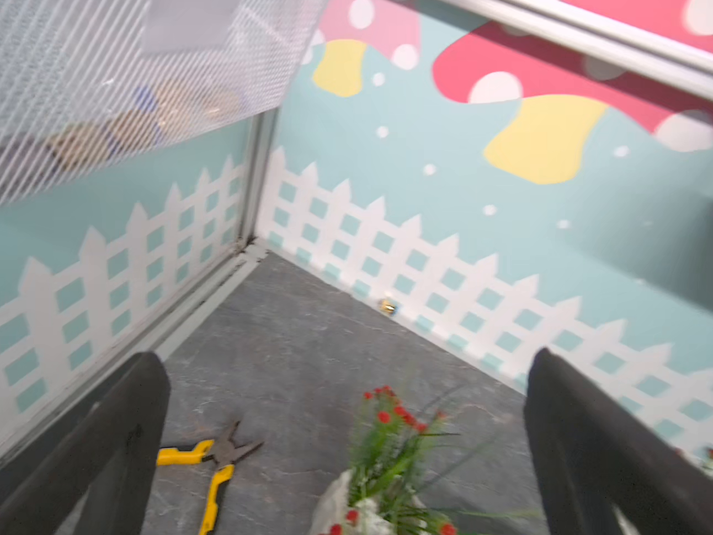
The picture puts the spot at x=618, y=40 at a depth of 16.3 inches.
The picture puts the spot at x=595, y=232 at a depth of 21.2 inches.
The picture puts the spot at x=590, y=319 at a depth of 23.1 inches.
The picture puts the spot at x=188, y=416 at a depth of 17.1 inches.
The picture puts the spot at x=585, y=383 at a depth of 3.5 inches.
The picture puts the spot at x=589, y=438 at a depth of 3.2 inches.
